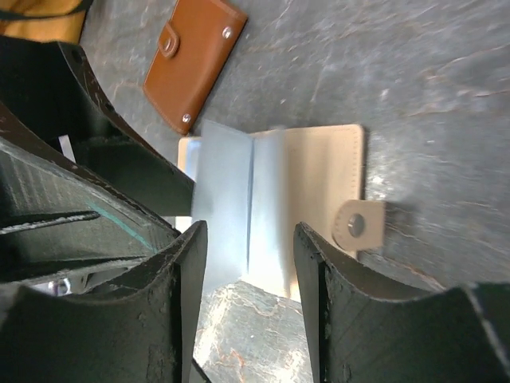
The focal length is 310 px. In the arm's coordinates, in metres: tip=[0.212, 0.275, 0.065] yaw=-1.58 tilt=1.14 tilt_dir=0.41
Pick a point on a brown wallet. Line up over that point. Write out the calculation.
Brown wallet: at (197, 39)
Spot straight below the gripper: (308, 227)
Error right in the picture ≈ -0.080 m
Error up in the picture ≈ 0.144 m
Picture right, in the arm's axes = (cos(yaw), sin(yaw)) = (cos(-1.58), sin(-1.58)) = (-0.009, -1.000)
Picture up, in the arm's axes = (-sin(yaw), cos(yaw)) = (1.000, -0.009)
Move = error right * picture right + error up * picture up = -0.080 * (-0.009, -1.000) + 0.144 * (1.000, -0.009) = (0.145, 0.079) m
Target = tip + move = (0.212, 0.275) + (0.145, 0.079) = (0.357, 0.354) m
Length of the move = sqrt(0.145^2 + 0.079^2) = 0.165 m
Lined up before moving (within 0.02 m)? 0.165 >= 0.02, so no
